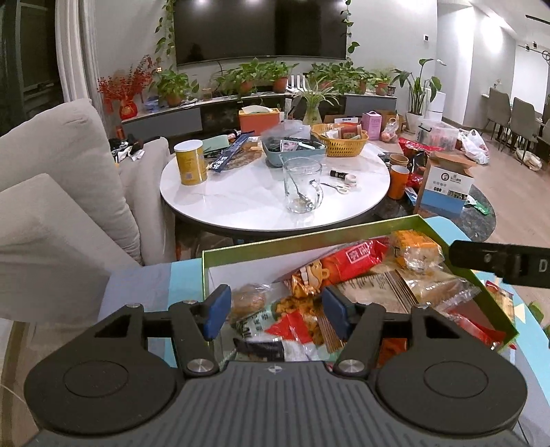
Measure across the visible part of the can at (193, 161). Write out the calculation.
True size ~ 8.1 cm
Edge pixels: (177, 165), (205, 160)
Apparent size = sqrt((205 - 177)**2 + (165 - 160)**2) = 28 px
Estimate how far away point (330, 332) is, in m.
0.20
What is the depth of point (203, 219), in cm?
59.1
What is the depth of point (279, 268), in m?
0.29
